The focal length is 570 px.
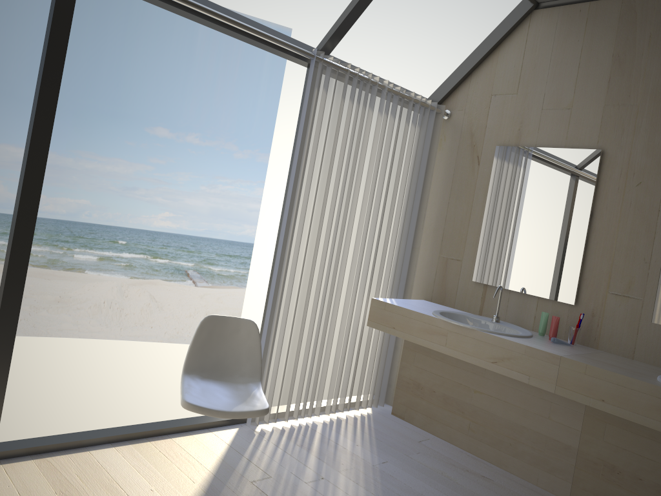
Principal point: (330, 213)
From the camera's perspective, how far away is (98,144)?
40.0 feet

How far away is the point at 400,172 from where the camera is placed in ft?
12.0

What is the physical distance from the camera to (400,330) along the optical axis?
3337 millimetres

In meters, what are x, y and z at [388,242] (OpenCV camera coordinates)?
(0.37, 0.18, 3.65)

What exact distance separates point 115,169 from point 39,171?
10.7 metres

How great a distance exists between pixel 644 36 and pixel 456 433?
2.48 metres

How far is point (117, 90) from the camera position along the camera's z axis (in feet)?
40.3

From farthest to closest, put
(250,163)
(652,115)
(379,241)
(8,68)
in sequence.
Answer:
(250,163)
(8,68)
(379,241)
(652,115)

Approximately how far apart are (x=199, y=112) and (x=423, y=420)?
1079cm

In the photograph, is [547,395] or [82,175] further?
[82,175]

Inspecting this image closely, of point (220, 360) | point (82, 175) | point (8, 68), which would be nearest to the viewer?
point (220, 360)

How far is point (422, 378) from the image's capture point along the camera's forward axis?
3657 millimetres

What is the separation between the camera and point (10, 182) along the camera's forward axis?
11.4 meters

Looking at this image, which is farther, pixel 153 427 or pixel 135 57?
pixel 135 57

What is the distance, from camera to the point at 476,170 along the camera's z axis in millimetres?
3725

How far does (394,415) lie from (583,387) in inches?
59.6

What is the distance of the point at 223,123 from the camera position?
1337cm

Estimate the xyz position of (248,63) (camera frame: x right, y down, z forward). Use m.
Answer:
(-1.95, -3.55, 13.51)

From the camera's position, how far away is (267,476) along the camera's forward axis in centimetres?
262

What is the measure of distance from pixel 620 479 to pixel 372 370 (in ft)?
4.91

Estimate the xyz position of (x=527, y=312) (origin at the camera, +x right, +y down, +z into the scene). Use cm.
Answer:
(115, 58, 335)

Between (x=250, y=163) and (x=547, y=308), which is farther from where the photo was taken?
(x=250, y=163)

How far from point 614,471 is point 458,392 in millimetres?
924
